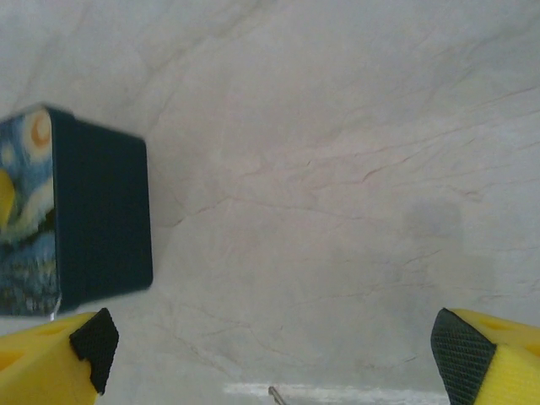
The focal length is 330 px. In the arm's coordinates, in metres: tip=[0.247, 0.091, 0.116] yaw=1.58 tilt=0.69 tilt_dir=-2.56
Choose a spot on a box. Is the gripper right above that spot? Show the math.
Box: pixel (93, 219)
Going straight down, the gripper lands at: (347, 281)
Offset right in the image ≈ -0.150 m
Offset up in the image ≈ 0.038 m
Image right, in the arm's axes = (cos(yaw), sin(yaw)) = (cos(1.58), sin(1.58)) = (-0.009, 1.000)
Image up, in the arm's axes = (-sin(yaw), cos(yaw)) = (-1.000, -0.009)
Move = offset right * image right + offset up * image up = -0.150 * (-0.009, 1.000) + 0.038 * (-1.000, -0.009) = (-0.037, -0.150) m
Goal = tip + move = (0.247, 0.091) + (-0.037, -0.150) = (0.210, -0.059) m
Length of the move = sqrt((-0.037)^2 + (-0.150)^2) = 0.154 m
Lined up (within 0.02 m)? 0.154 >= 0.02, so no
